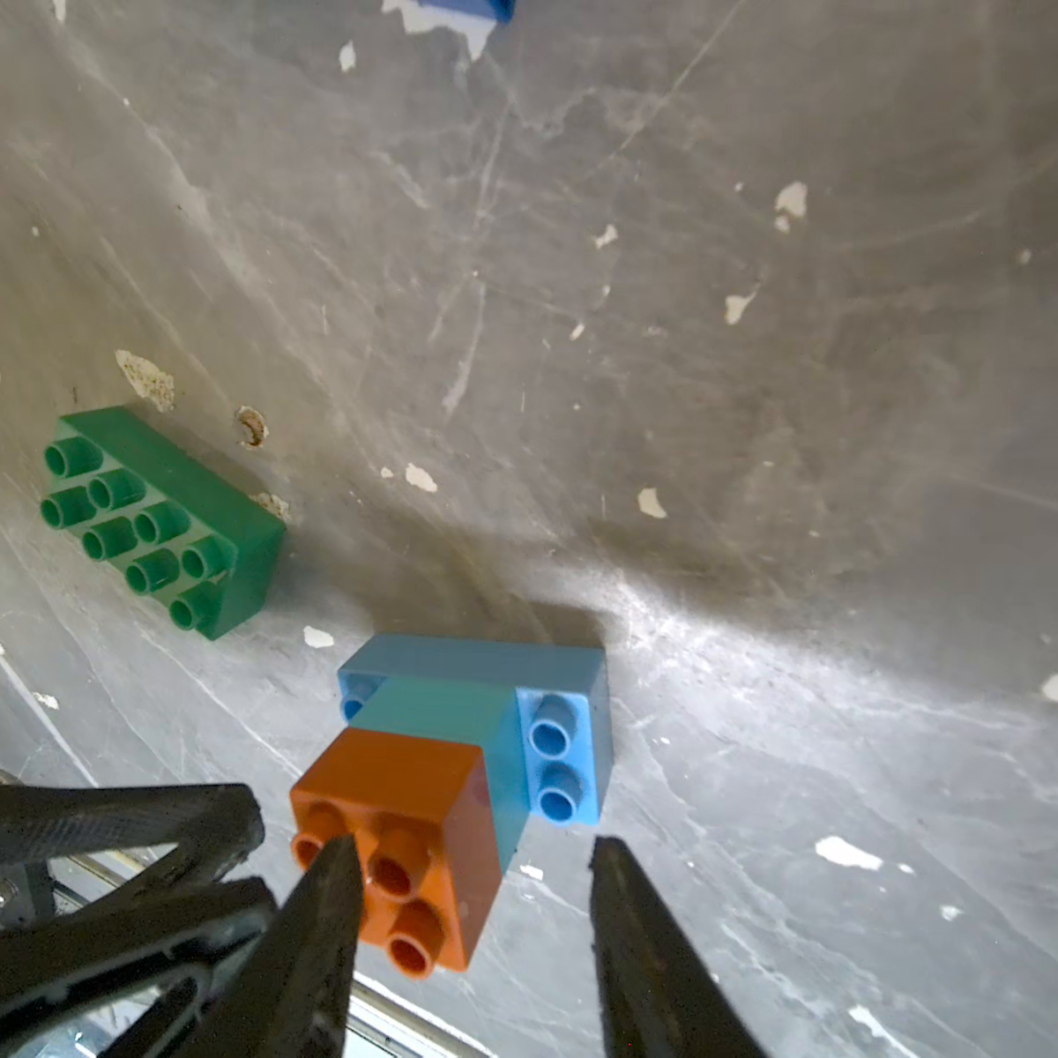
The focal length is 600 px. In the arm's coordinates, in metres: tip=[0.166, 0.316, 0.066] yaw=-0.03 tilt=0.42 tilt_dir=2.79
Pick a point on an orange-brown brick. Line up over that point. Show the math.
Orange-brown brick: pixel (405, 823)
Spot straight below the gripper: (502, 798)
Offset right in the image ≈ -0.012 m
Offset up in the image ≈ 0.003 m
Image right, in the arm's axes = (cos(yaw), sin(yaw)) = (cos(-0.03), sin(-0.03)) = (1.000, -0.030)
Image up, in the arm's axes = (-sin(yaw), cos(yaw)) = (0.030, 1.000)
Move = offset right * image right + offset up * image up = -0.012 * (1.000, -0.030) + 0.003 * (0.030, 1.000) = (-0.012, 0.003) m
Target = tip + move = (0.166, 0.316) + (-0.012, 0.003) = (0.154, 0.319) m
Distance to move = sqrt((-0.012)^2 + 0.003^2) = 0.012 m
Already lined up (within 0.02 m)? 0.012 < 0.02, so yes
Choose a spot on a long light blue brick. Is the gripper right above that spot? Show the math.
Long light blue brick: pixel (559, 724)
Spot straight below the gripper: (502, 798)
Offset right in the image ≈ 0.005 m
Offset up in the image ≈ 0.004 m
Image right, in the arm's axes = (cos(yaw), sin(yaw)) = (cos(-0.03), sin(-0.03)) = (1.000, -0.030)
Image up, in the arm's axes = (-sin(yaw), cos(yaw)) = (0.030, 1.000)
Move = offset right * image right + offset up * image up = 0.005 * (1.000, -0.030) + 0.004 * (0.030, 1.000) = (0.005, 0.004) m
Target = tip + move = (0.166, 0.316) + (0.005, 0.004) = (0.171, 0.320) m
Distance to move = sqrt(0.005^2 + 0.004^2) = 0.006 m
Lined up (within 0.02 m)? 0.006 < 0.02, so yes
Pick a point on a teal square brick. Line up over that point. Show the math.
Teal square brick: pixel (450, 709)
Spot straight below the gripper: (502, 798)
Offset right in the image ≈ -0.016 m
Offset up in the image ≈ 0.006 m
Image right, in the arm's axes = (cos(yaw), sin(yaw)) = (cos(-0.03), sin(-0.03)) = (1.000, -0.030)
Image up, in the arm's axes = (-sin(yaw), cos(yaw)) = (0.030, 1.000)
Move = offset right * image right + offset up * image up = -0.016 * (1.000, -0.030) + 0.006 * (0.030, 1.000) = (-0.016, 0.006) m
Target = tip + move = (0.166, 0.316) + (-0.016, 0.006) = (0.150, 0.322) m
Distance to move = sqrt((-0.016)^2 + 0.006^2) = 0.017 m
Already lined up (within 0.02 m)? 0.017 < 0.02, so yes
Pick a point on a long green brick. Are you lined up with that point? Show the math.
Long green brick: pixel (166, 523)
Spot straight below the gripper: (502, 798)
Offset right in the image ≈ -0.103 m
Offset up in the image ≈ 0.030 m
Image right, in the arm's axes = (cos(yaw), sin(yaw)) = (cos(-0.03), sin(-0.03)) = (1.000, -0.030)
Image up, in the arm's axes = (-sin(yaw), cos(yaw)) = (0.030, 1.000)
Move = offset right * image right + offset up * image up = -0.103 * (1.000, -0.030) + 0.030 * (0.030, 1.000) = (-0.102, 0.033) m
Target = tip + move = (0.166, 0.316) + (-0.102, 0.033) = (0.064, 0.349) m
Distance to move = sqrt((-0.102)^2 + 0.033^2) = 0.107 m
Lined up (within 0.02 m)? 0.107 >= 0.02, so no
